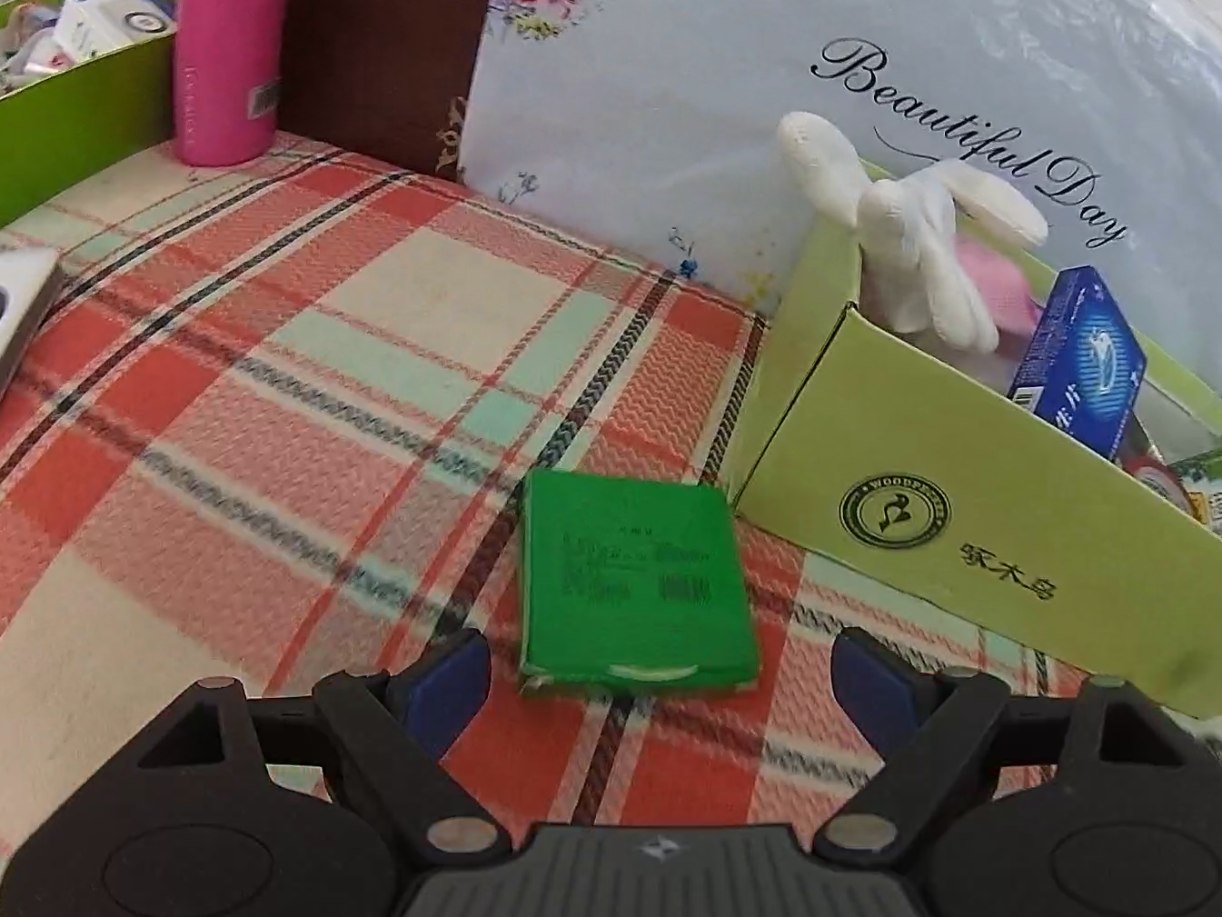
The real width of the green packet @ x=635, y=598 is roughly 6.1 cm.
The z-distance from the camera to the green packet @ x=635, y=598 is 17.4 cm.
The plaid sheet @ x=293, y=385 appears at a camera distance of 20.3 cm.
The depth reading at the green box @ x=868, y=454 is 19.5 cm.
